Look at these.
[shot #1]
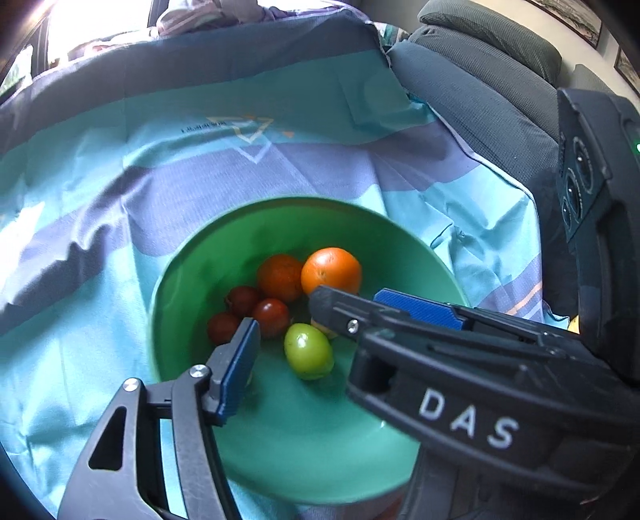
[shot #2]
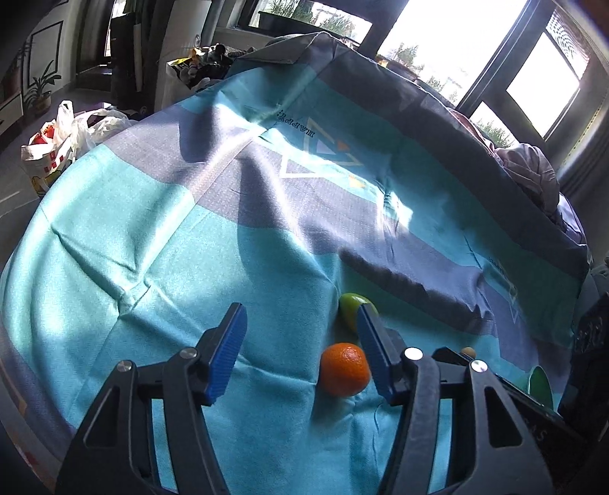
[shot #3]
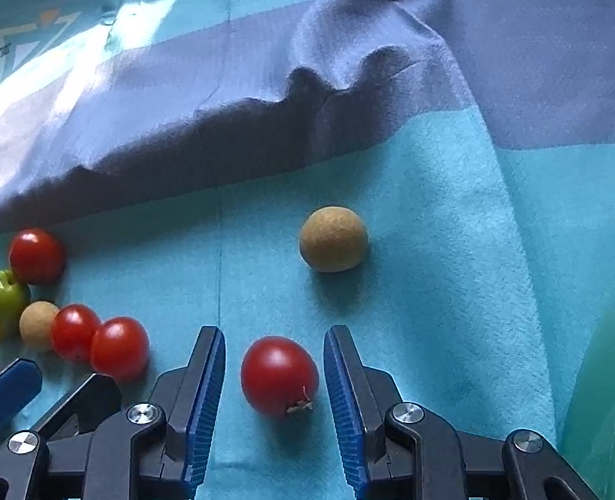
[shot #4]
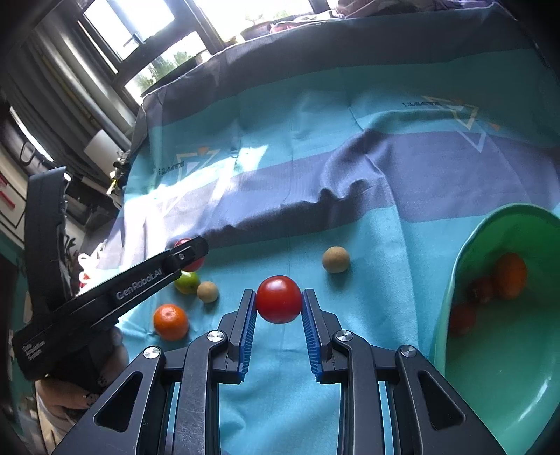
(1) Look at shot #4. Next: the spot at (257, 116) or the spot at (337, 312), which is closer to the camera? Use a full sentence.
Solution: Between the spot at (257, 116) and the spot at (337, 312), the lens is nearest to the spot at (337, 312).
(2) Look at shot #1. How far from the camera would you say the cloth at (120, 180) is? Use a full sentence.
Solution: The depth at the cloth at (120, 180) is 22.0 cm.
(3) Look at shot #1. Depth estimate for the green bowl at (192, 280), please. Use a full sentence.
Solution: The green bowl at (192, 280) has a depth from the camera of 14.7 cm.
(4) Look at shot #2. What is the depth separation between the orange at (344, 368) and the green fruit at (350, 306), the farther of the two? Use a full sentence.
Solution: How much farther the green fruit at (350, 306) is than the orange at (344, 368) from the camera: 5.3 cm.
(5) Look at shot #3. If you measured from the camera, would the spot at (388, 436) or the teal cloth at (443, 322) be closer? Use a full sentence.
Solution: The spot at (388, 436) and the teal cloth at (443, 322) differ in depth, and the closer of them is the spot at (388, 436).
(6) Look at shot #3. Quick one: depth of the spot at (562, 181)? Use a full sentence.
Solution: The range from the camera to the spot at (562, 181) is 15.6 cm.
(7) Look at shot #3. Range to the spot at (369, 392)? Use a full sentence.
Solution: The distance between the lens and the spot at (369, 392) is 9.0 cm.
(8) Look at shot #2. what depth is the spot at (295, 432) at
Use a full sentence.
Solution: The depth of the spot at (295, 432) is 11.8 cm.
